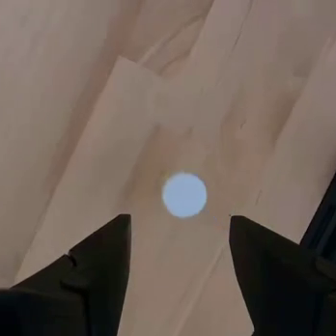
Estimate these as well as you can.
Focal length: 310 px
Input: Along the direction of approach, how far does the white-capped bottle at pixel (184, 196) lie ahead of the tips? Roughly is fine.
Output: 7 centimetres.
